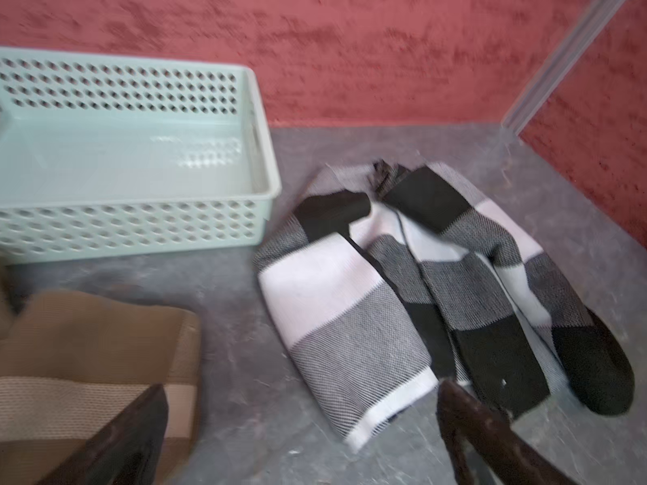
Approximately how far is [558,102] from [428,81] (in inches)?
12.27

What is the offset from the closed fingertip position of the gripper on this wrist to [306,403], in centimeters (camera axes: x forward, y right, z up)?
(13.8, -0.8, -8.0)

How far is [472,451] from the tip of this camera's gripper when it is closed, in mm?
53

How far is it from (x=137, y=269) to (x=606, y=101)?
82.0 cm

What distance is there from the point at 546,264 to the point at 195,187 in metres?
0.430

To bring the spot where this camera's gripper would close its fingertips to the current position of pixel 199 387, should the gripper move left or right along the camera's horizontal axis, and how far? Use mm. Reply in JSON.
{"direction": "left", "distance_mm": 90}

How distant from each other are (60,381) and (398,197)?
36.3 cm

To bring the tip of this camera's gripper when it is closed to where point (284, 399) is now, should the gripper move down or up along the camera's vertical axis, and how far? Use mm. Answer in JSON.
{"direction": "down", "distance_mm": 76}

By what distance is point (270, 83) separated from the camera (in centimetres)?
42.9

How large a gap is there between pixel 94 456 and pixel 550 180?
2.299ft

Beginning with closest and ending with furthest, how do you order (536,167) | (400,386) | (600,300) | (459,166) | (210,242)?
(400,386)
(210,242)
(600,300)
(459,166)
(536,167)

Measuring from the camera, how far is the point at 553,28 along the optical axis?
1.768ft

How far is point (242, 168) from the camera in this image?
1.248ft

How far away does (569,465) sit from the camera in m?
0.258

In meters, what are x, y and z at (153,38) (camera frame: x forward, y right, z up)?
(0.335, -0.223, 0.249)

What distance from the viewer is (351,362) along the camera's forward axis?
0.787 feet

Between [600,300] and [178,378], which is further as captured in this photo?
[600,300]

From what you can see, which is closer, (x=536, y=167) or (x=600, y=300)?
(x=600, y=300)

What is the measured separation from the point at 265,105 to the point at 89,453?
47.6cm

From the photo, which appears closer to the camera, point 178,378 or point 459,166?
point 178,378

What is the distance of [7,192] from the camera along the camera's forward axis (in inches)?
10.90

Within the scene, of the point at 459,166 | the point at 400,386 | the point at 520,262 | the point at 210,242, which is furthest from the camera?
the point at 459,166

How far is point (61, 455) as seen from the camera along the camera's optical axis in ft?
0.481

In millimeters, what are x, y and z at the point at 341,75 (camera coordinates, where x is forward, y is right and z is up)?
(459, 28, 264)

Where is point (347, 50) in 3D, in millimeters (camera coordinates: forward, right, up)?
(433, 37, 286)

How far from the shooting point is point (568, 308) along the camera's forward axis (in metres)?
0.315

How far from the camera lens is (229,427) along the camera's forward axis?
8.26 inches
